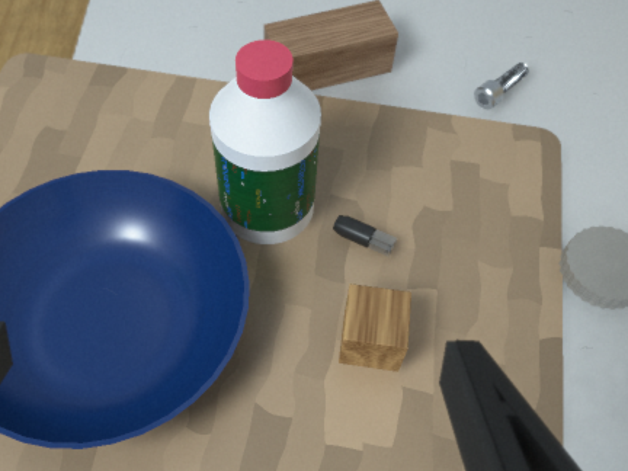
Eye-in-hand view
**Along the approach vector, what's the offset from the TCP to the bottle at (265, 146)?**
25.9 cm.

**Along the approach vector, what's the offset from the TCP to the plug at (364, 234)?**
30.1 cm.

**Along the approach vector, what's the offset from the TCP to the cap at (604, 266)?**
28.5 cm.

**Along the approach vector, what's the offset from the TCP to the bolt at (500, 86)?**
41.1 cm.

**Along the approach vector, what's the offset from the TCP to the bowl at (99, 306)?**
26.1 cm.

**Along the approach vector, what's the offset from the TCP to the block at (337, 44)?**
41.1 cm.

